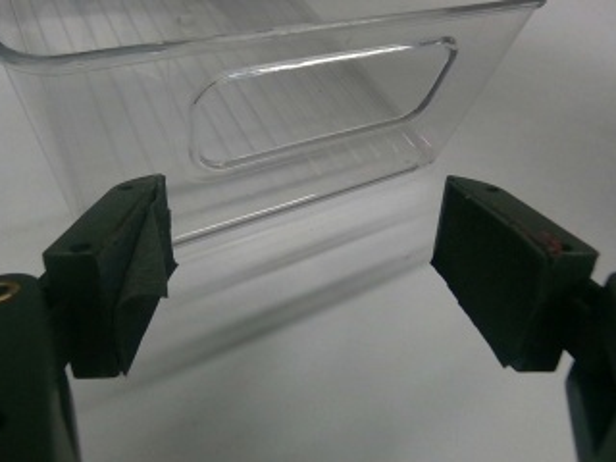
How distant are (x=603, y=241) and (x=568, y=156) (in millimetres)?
53

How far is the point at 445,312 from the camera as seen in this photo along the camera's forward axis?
0.521 ft

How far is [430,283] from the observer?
0.17 metres

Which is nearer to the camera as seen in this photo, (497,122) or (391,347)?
(391,347)

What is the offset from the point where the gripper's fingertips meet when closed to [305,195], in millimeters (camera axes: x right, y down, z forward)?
(0, -10, 66)

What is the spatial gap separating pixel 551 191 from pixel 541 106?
0.223 ft

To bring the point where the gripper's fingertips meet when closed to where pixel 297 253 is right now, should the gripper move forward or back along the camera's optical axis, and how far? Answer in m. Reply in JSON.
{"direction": "forward", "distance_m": 0.051}

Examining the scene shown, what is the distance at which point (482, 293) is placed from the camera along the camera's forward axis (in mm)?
98

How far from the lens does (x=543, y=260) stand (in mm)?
80

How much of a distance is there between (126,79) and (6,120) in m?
0.12

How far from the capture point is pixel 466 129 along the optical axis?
22.2 cm

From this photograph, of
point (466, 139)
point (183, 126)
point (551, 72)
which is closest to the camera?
point (183, 126)

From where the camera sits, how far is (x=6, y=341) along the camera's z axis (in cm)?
5.9

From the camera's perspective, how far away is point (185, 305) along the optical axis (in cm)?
13.8

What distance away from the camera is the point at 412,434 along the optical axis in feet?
0.43

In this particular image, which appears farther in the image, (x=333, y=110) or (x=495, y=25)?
(x=333, y=110)

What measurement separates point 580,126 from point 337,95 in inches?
5.65

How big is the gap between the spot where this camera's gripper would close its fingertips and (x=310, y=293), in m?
0.05

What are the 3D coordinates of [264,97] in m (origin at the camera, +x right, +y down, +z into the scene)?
(-0.021, -0.065, 0.201)

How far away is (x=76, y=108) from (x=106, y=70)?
0.01 meters

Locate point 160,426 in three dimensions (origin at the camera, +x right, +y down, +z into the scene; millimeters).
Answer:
(-43, 56, 118)

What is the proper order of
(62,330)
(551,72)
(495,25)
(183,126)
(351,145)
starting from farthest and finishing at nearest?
(551,72), (351,145), (495,25), (183,126), (62,330)

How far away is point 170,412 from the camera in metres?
0.12

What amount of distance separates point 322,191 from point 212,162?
4.7 centimetres

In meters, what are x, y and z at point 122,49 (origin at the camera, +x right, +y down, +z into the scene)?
(-0.036, -0.035, 0.078)

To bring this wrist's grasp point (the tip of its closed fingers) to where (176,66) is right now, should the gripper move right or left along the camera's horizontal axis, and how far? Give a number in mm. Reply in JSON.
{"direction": "left", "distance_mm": 27}
